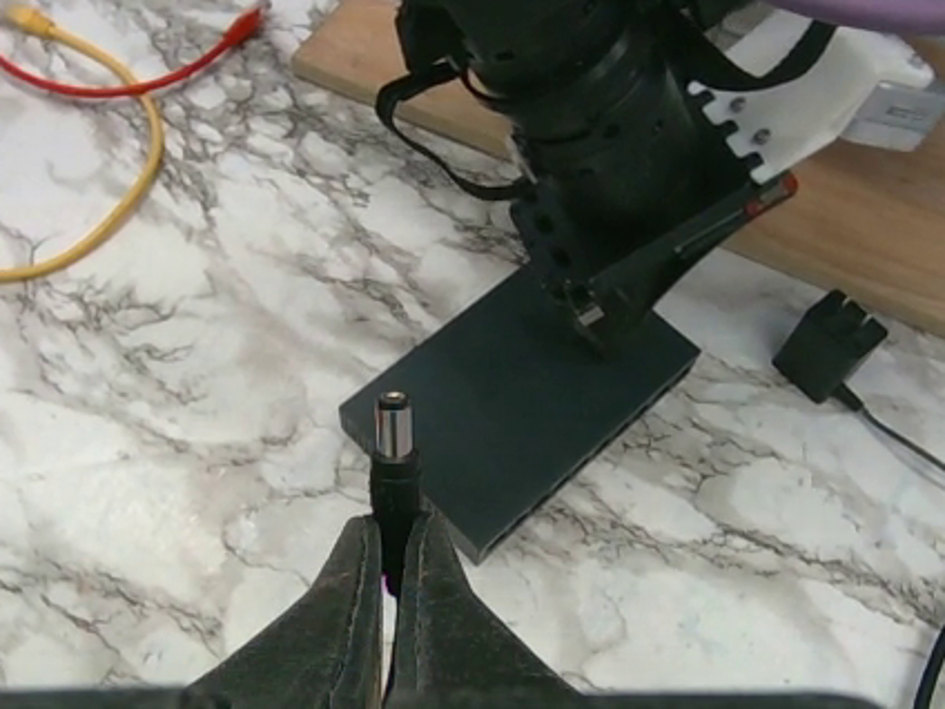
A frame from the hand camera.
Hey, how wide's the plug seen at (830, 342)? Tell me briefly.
Around 3.4 centimetres, I'd say.

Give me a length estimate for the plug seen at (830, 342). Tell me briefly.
Approximately 5.4 centimetres.

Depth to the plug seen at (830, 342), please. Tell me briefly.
Depth: 42.8 centimetres.

